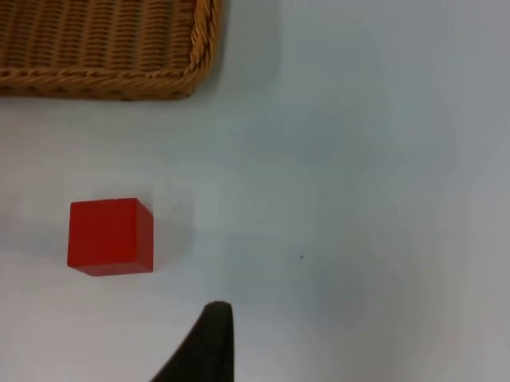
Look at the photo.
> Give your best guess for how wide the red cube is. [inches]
2.6 inches
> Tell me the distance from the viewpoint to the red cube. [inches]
13.9 inches
